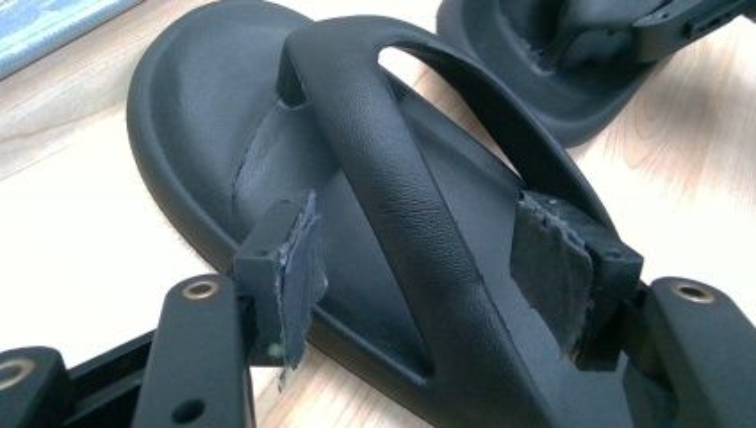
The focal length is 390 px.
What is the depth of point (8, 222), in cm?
13.3
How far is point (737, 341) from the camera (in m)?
0.057
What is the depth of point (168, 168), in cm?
13.6
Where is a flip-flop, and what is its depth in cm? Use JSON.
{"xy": [271, 115], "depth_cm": 16.1}
